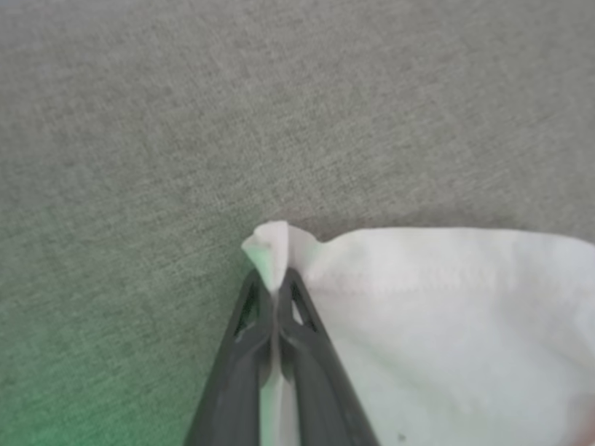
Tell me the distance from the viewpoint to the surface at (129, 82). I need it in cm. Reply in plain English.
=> The depth of the surface at (129, 82) is 10.5cm.
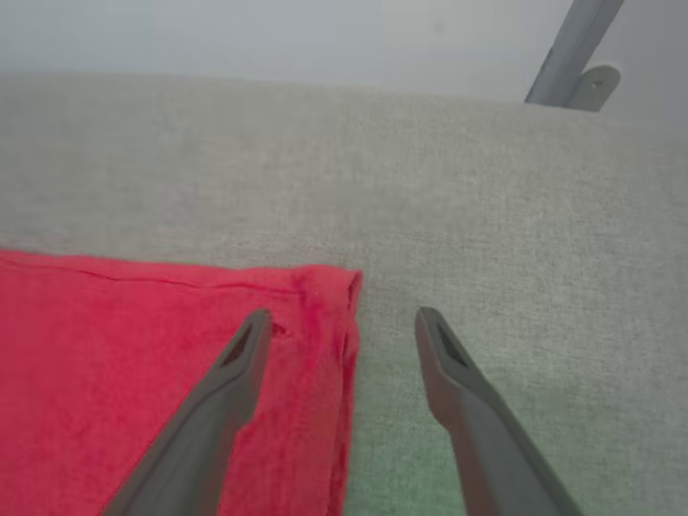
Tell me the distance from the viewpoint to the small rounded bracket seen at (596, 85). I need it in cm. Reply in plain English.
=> The depth of the small rounded bracket seen at (596, 85) is 39.5cm.
